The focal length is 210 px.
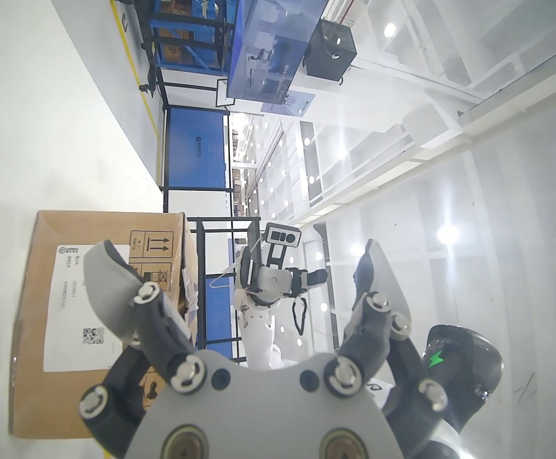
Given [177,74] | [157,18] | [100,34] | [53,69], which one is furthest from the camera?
[177,74]

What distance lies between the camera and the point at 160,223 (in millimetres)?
220

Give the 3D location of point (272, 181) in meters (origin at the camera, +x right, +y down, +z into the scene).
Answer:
(0.195, -1.583, 6.380)

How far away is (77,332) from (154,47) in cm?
315.9

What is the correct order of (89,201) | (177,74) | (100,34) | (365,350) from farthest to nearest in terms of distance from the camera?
(177,74)
(100,34)
(89,201)
(365,350)

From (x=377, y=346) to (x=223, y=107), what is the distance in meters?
3.809

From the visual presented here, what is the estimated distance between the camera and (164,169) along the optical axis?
323.9cm

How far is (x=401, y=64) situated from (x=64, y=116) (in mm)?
5048

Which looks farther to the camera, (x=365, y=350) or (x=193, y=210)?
(x=193, y=210)

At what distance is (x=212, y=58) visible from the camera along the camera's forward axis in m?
2.432

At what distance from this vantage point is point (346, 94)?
3.357 m

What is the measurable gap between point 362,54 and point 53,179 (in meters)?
4.683

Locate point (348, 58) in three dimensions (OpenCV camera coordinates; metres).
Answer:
(1.215, -2.575, 2.926)

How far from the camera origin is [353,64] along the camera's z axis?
337.3 cm

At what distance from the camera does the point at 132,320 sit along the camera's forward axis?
0.079 m

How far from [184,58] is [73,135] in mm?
3219

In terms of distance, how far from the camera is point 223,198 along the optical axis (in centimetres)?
341.2

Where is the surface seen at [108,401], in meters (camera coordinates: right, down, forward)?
(-0.050, 0.054, 0.062)

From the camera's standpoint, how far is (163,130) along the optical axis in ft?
10.862

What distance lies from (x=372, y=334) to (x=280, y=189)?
21.381 ft

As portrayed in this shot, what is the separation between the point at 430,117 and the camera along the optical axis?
3.796 meters

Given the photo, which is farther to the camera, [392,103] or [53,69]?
[392,103]

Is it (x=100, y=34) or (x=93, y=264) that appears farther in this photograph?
(x=100, y=34)
